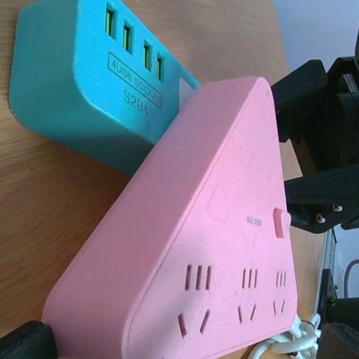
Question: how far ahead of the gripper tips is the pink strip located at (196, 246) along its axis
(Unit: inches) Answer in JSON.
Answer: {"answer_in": 0.9}

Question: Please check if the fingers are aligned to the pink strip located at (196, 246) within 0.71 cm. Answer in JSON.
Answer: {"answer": false}

